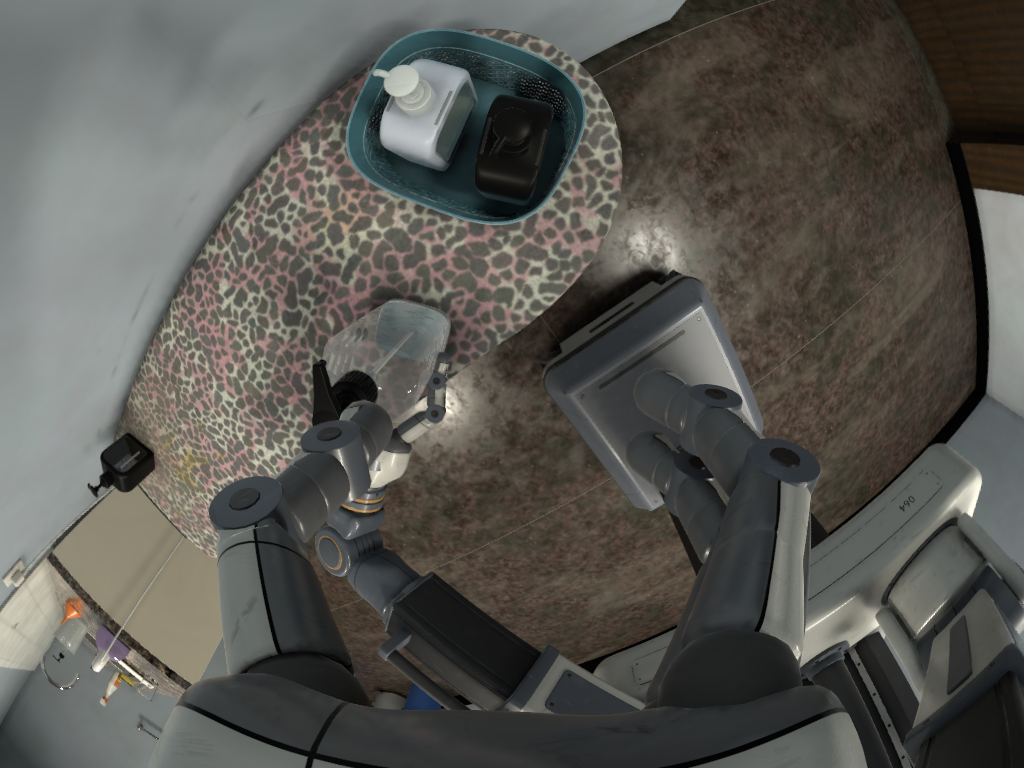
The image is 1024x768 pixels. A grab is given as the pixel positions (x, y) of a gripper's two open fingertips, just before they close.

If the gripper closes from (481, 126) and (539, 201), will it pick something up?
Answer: No

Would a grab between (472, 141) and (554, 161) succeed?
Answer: Yes

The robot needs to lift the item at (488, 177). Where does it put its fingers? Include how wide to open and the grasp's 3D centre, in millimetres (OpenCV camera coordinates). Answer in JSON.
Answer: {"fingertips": [[472, 141], [554, 158]], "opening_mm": 75, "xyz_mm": [1, -210, 307]}

